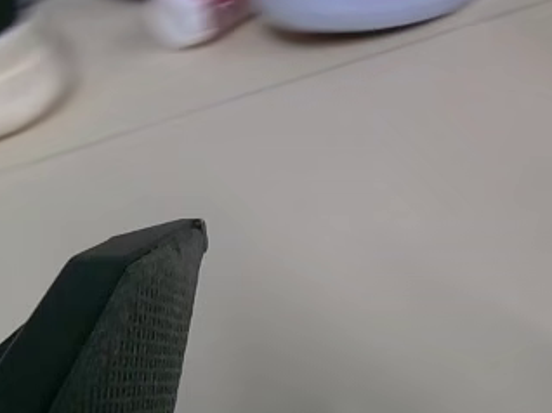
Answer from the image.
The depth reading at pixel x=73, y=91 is 359 millimeters.
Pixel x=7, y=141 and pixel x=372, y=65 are 171 millimeters apart.
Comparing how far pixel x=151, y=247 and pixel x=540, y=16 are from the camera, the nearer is pixel x=151, y=247.
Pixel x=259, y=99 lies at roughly 321 millimeters from the camera.
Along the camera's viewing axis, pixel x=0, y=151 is 319 millimeters out.
